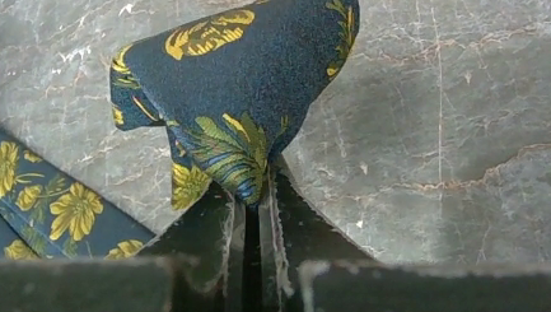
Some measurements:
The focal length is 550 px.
34 centimeters: is point 383,52 farther than that from the camera?
[A] No
[B] Yes
[A] No
What depth would a depth sensor at the camera report for point 224,79?
[A] 2.6 centimeters
[B] 5.4 centimeters
[C] 1.3 centimeters
[D] 11.2 centimeters
[D] 11.2 centimeters
How far does point 545,162 lie from the point of view of this shot?
[A] 20.4 centimeters
[B] 44.2 centimeters
[A] 20.4 centimeters
How far apart, point to point, are point 224,79 and point 438,206?
[A] 13.5 centimeters
[B] 21.1 centimeters
[C] 51.9 centimeters
[D] 33.1 centimeters
[A] 13.5 centimeters
Depth of point 496,241 from the viewer?
[A] 20.5 centimeters
[B] 5.2 centimeters
[C] 2.6 centimeters
[D] 10.3 centimeters
[A] 20.5 centimeters
Point 512,161 is how far from the camera?
[A] 10.1 centimeters
[B] 21.0 centimeters
[C] 14.5 centimeters
[B] 21.0 centimeters
From the camera, how far is point 547,180?
[A] 30.3 centimeters
[B] 13.4 centimeters
[C] 20.1 centimeters
[C] 20.1 centimeters
I want to know how far point 438,206 is from the camera.
[A] 11.2 centimeters
[B] 21.9 centimeters
[B] 21.9 centimeters
